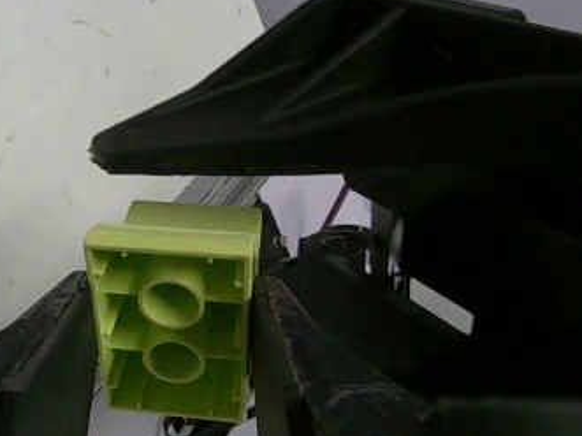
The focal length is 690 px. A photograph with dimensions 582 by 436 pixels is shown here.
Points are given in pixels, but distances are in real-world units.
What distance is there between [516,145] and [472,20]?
0.112ft

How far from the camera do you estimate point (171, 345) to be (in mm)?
148

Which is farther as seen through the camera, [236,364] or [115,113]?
[115,113]

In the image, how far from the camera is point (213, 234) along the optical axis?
0.440ft

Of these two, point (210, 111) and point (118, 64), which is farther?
point (118, 64)

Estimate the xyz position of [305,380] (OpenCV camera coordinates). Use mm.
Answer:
(2, 21, 89)

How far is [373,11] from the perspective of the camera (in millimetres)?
174

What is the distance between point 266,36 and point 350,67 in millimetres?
26

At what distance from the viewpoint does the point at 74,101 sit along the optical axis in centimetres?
42.0

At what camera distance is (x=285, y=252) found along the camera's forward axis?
2.037 feet

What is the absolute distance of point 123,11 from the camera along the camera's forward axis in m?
0.472

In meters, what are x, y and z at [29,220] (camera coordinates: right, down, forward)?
(-0.149, 0.002, 0.379)

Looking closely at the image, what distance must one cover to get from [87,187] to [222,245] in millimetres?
315

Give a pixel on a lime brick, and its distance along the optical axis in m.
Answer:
[171,356], 0.148 m

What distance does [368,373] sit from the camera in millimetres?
93

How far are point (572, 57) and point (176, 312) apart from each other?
0.092 meters

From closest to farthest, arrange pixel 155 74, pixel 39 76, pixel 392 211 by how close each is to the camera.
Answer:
pixel 392 211 → pixel 39 76 → pixel 155 74

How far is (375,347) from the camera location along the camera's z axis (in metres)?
0.182
